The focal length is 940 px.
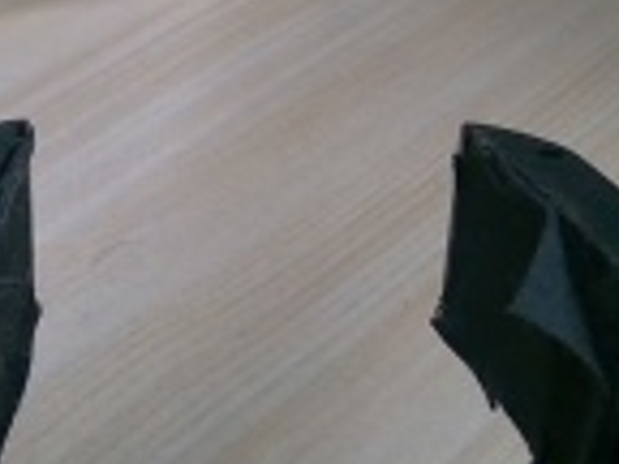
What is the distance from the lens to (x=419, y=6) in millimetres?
261

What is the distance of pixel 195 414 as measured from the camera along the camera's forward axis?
17.3cm

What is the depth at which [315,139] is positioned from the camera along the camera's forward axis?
0.724ft

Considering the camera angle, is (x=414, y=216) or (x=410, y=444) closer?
(x=410, y=444)

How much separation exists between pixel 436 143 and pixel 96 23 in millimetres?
88

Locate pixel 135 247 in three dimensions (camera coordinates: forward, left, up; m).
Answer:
(0.190, 0.036, -0.003)

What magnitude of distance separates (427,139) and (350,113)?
0.77 inches

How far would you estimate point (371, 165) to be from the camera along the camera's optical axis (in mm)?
221

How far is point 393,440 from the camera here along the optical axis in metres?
0.181

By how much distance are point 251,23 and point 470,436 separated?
0.115 m

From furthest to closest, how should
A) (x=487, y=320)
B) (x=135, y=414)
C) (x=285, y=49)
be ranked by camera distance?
(x=285, y=49) → (x=135, y=414) → (x=487, y=320)

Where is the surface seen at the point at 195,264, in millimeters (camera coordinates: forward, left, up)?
(191, 24, -7)

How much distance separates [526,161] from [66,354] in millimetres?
103

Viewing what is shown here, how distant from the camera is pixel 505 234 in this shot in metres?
0.099

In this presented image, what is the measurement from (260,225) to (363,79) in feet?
0.187

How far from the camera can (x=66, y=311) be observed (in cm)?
17.7

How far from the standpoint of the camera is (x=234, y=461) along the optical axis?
16.9 cm

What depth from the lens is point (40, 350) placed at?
0.171 meters

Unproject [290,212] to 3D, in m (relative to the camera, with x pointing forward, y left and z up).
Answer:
(0.206, 0.005, 0.004)

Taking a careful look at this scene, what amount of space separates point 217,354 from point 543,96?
0.120 m

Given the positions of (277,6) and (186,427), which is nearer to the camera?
(186,427)

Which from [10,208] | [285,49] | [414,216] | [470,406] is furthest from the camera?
[285,49]

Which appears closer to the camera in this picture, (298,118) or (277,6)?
(298,118)
